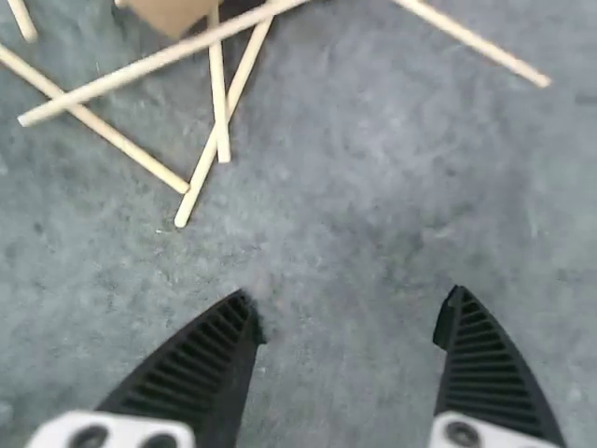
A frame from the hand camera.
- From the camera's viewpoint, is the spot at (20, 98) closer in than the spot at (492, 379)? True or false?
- False.
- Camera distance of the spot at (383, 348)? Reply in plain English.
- The depth is 22.2 cm.
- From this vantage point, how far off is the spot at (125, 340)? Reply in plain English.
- Roughly 20.2 cm.
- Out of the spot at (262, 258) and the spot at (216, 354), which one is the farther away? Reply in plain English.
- the spot at (262, 258)
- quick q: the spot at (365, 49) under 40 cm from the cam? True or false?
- True.
